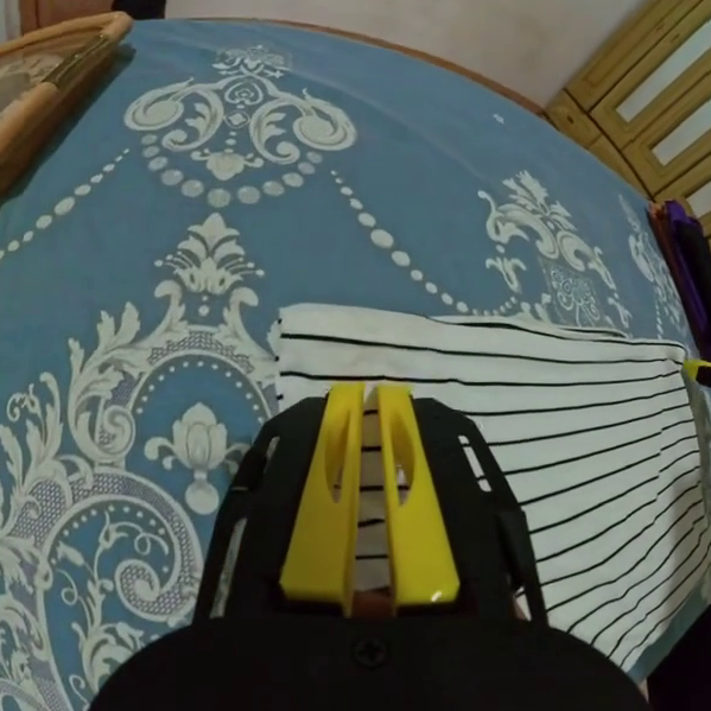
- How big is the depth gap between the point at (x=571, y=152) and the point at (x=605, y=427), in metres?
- About 0.342 m
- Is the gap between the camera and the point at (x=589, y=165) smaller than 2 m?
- Yes
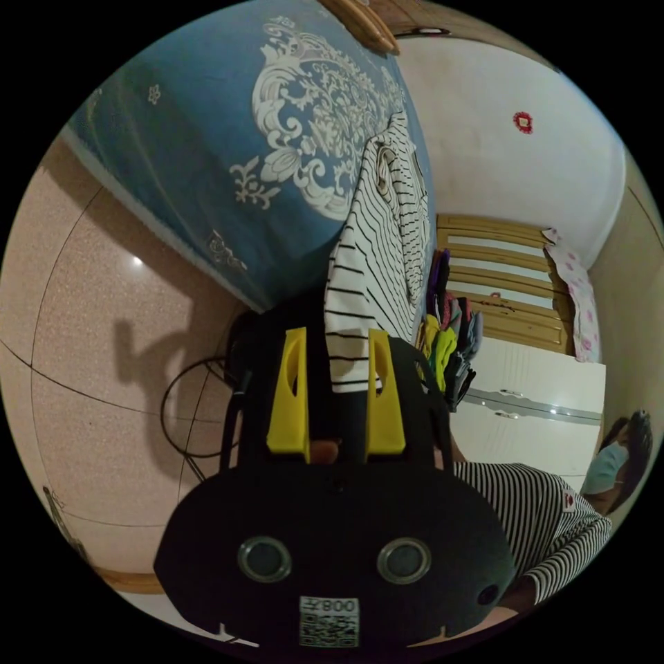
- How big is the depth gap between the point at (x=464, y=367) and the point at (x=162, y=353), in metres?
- About 0.908 m
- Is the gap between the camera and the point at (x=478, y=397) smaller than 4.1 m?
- Yes
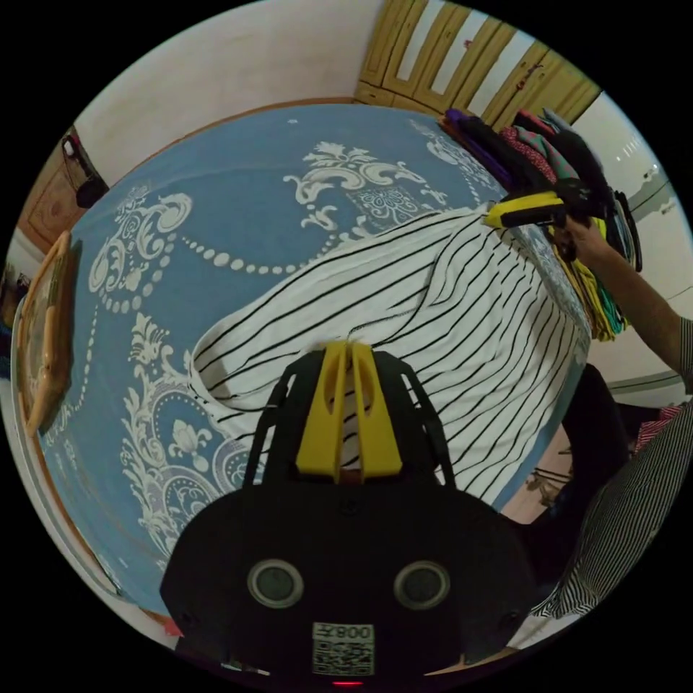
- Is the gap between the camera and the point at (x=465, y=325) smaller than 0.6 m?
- Yes
